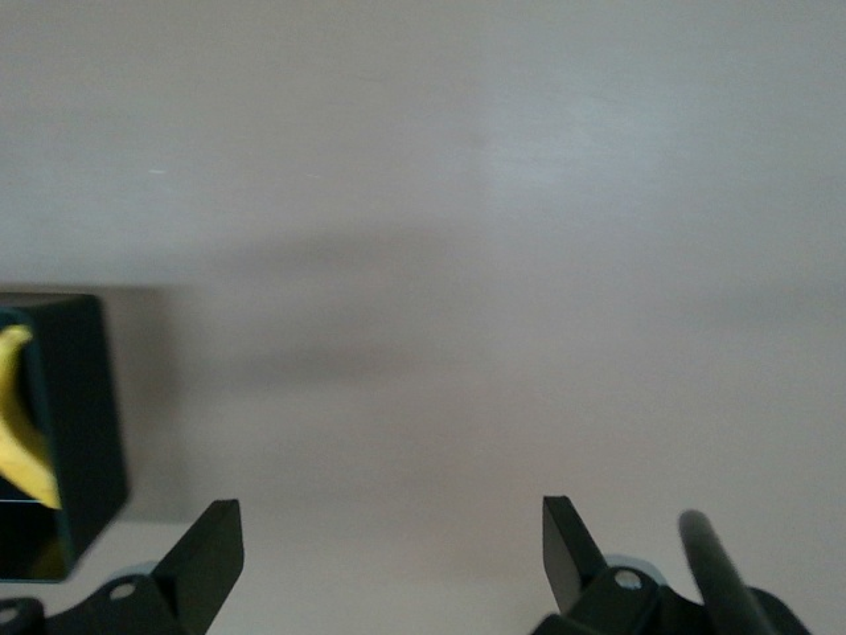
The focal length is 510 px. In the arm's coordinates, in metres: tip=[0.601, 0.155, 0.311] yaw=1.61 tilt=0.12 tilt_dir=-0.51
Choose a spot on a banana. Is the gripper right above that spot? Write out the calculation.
Banana: pixel (24, 455)
Where the gripper would land: (432, 309)
Offset right in the picture: about -0.339 m
Offset up in the picture: about -0.106 m
Picture right, in the arm's axes = (cos(yaw), sin(yaw)) = (cos(1.61), sin(1.61)) = (-0.039, 0.999)
Picture up, in the arm's axes = (-sin(yaw), cos(yaw)) = (-0.999, -0.039)
Move = offset right * picture right + offset up * picture up = -0.339 * (-0.039, 0.999) + (-0.106) * (-0.999, -0.039) = (0.119, -0.335) m
Goal = tip + move = (0.601, 0.155) + (0.119, -0.335) = (0.720, -0.180) m
Distance to move = sqrt(0.119^2 + (-0.335)^2) = 0.356 m
Lined up (within 0.02 m)? 0.356 >= 0.02, so no
